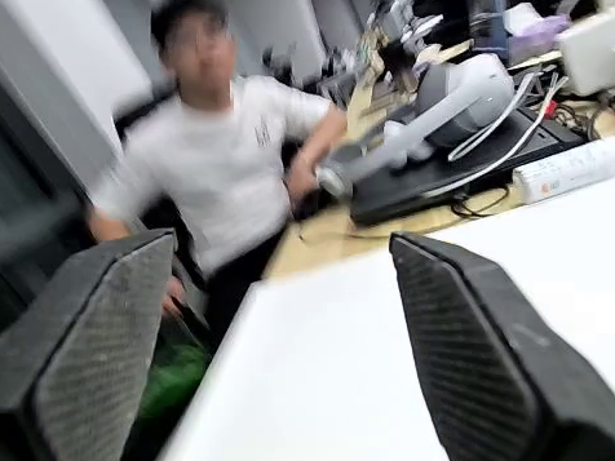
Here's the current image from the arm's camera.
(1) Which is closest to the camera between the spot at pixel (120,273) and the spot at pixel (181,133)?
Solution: The spot at pixel (120,273).
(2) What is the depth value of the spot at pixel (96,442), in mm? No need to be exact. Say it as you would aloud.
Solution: Sixty millimetres.
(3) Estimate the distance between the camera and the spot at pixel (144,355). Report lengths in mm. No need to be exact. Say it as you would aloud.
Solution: Seventy-eight millimetres.
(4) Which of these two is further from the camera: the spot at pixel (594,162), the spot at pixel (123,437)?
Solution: The spot at pixel (594,162).
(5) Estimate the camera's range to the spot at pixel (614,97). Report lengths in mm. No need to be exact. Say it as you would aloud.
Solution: Four hundred sixty-four millimetres.
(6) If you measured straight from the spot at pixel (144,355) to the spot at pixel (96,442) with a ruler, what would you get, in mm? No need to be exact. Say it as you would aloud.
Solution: Twenty millimetres.
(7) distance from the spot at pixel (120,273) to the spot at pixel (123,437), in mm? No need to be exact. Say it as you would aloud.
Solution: Thirty millimetres.
